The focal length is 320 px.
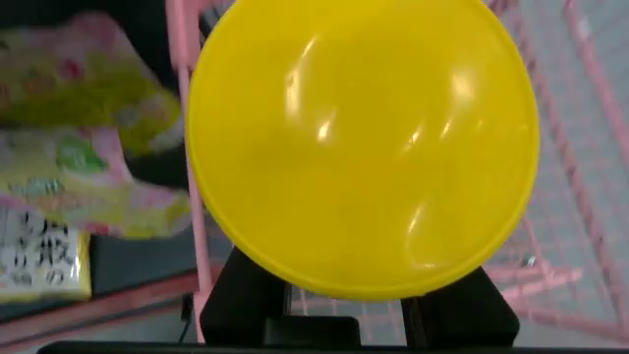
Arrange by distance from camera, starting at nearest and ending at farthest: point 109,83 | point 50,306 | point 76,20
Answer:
point 76,20, point 109,83, point 50,306

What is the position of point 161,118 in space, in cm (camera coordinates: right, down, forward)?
(-17.2, -6.6, 36.0)

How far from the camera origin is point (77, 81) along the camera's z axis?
0.28 m

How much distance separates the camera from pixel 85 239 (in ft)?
1.32

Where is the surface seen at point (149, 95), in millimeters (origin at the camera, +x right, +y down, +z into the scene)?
(-168, -84, 326)

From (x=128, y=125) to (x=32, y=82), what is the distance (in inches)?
3.45

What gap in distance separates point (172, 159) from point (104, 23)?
18.9cm

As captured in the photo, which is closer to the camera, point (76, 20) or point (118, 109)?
point (76, 20)

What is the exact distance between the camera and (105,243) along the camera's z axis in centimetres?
41.1

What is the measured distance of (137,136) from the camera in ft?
1.21

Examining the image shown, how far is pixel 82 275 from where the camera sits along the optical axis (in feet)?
1.29

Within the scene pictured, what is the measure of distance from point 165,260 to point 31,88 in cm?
23.0

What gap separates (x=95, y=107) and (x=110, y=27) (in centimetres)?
9.0

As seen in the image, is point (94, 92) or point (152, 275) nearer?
point (94, 92)

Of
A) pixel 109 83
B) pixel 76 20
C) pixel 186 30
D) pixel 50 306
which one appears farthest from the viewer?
pixel 50 306

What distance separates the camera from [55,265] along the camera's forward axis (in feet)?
1.28

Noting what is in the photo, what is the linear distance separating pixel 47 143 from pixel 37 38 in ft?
0.29

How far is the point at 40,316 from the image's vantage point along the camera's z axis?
0.40 metres

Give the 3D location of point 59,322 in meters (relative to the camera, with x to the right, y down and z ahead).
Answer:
(-0.323, 0.184, 0.405)

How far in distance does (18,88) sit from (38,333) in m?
0.32

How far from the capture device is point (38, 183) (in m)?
0.27

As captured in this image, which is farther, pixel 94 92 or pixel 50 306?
pixel 50 306

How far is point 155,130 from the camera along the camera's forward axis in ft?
1.22
